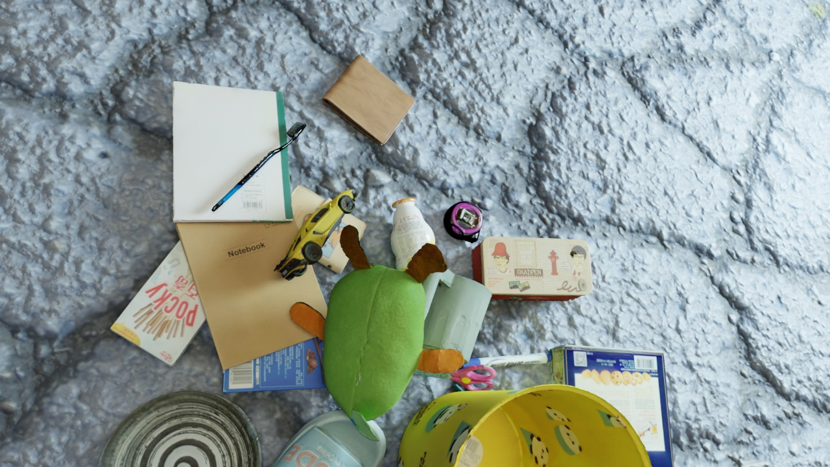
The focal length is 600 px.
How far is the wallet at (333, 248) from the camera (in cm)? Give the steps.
Edge pixels: (292, 191), (362, 238)
True span ≈ 11.7 cm
Apparent span = √((362 - 292)² + (238 - 191)²) = 84 px
Depth = focal length × true span / apparent span = 600 × 11.7 / 84 = 83.6 cm
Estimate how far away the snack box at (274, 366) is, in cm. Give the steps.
Edge pixels: (224, 371), (320, 365)
True span ≈ 12.4 cm
Apparent span = √((320 - 224)² + (371 - 365)²) = 96 px
Depth = focal length × true span / apparent span = 600 × 12.4 / 96 = 77.5 cm
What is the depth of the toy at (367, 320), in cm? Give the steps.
Edge pixels: (323, 375), (447, 267)
True span ≈ 20.1 cm
Apparent span = √((447 - 323)² + (375 - 267)²) = 164 px
Depth = focal length × true span / apparent span = 600 × 20.1 / 164 = 73.5 cm
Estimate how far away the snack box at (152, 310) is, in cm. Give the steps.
Edge pixels: (180, 241), (111, 329)
True span ≈ 14.0 cm
Apparent span = √((180 - 111)² + (329 - 241)²) = 112 px
Depth = focal length × true span / apparent span = 600 × 14.0 / 112 = 75.0 cm
